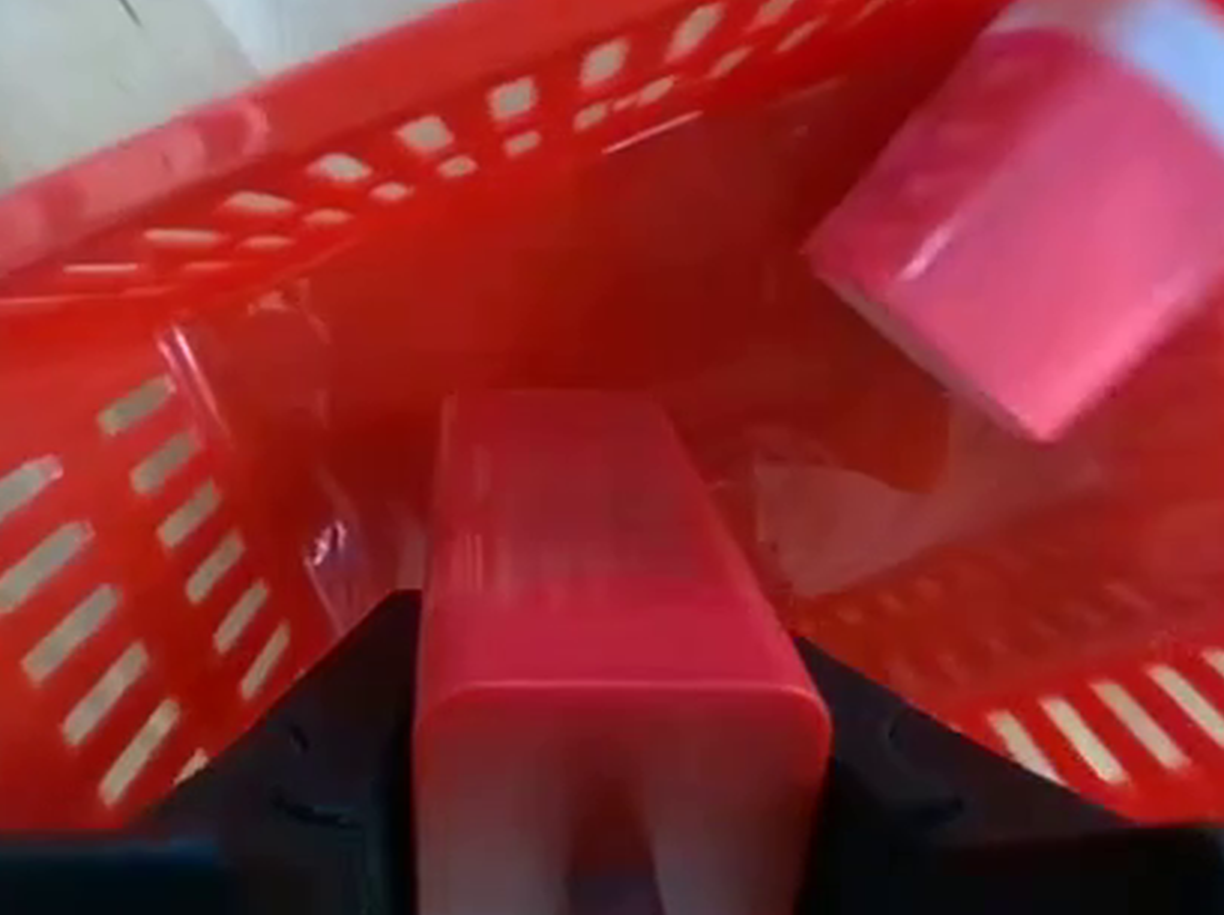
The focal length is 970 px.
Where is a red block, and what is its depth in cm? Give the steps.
Pixel: (620, 710)
Opposite edges: (420, 693), (812, 693)
Size in pixels = 812 - 420 = 392 px
Physical size ≈ 2.5 cm
Distance from the camera = focal length · physical size / size in pixels = 970 · 2.5 / 392 = 6.2 cm
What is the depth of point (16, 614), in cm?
8.9
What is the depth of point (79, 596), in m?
0.096
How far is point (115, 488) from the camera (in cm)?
10.4
